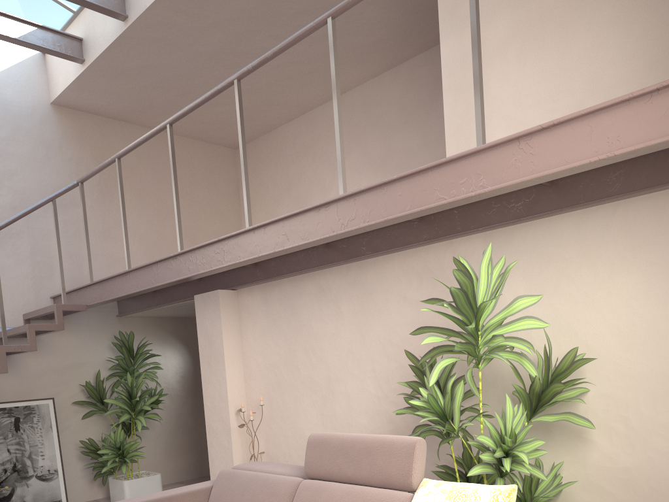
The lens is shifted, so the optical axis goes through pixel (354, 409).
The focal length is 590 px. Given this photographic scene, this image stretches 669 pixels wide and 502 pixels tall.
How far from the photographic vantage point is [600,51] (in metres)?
3.00

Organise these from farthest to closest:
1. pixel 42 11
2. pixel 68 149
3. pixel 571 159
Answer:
pixel 68 149 > pixel 42 11 > pixel 571 159

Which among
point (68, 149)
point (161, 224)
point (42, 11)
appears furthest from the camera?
point (161, 224)

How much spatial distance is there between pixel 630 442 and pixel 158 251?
235 inches

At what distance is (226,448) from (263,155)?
425 cm

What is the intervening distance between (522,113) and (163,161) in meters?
5.22

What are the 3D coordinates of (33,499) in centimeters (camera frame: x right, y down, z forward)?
(-325, 91, 599)

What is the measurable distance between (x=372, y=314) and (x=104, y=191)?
428cm

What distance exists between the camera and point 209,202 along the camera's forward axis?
25.0 feet

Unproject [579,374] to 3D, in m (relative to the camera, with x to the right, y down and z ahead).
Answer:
(1.19, -0.19, 3.15)

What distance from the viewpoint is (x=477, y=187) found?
266cm

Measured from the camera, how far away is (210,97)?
3982 millimetres

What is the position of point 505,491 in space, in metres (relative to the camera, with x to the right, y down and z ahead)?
(0.63, 0.34, 2.48)

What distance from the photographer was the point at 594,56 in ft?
9.91

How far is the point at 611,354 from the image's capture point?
3.02 m

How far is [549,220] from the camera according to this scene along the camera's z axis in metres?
3.17

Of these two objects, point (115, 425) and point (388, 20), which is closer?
point (388, 20)

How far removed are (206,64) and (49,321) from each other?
3038 mm

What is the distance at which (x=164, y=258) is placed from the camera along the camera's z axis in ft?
14.9

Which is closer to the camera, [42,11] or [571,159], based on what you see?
[571,159]

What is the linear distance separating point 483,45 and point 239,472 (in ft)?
9.59

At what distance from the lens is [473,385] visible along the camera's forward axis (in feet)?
8.86

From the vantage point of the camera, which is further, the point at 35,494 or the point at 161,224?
the point at 161,224
